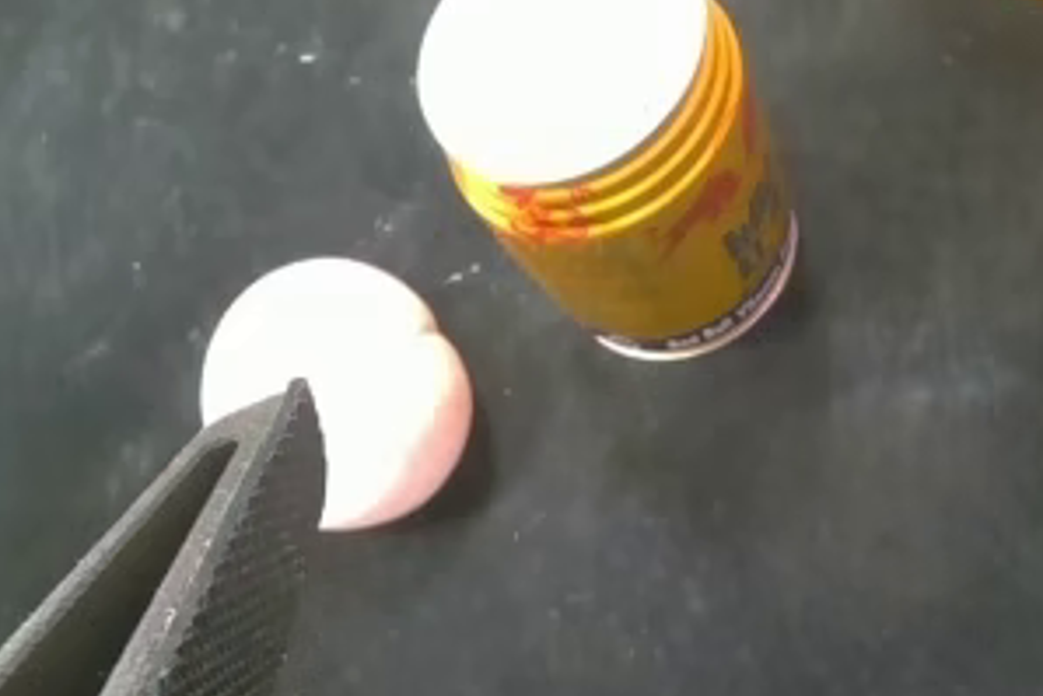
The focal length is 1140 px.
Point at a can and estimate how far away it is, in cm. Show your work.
Location: (582, 78)
Edge pixels: (475, 206), (747, 78)
Size in the image = √((747 - 475)² + (206 - 78)²) = 301 px
Actual size ≈ 6.0 cm
Depth = focal length × actual size / size in the image = 1140 × 6.0 / 301 = 22.7 cm
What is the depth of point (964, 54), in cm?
29.4
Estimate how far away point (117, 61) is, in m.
0.382
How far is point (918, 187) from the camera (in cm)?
28.8
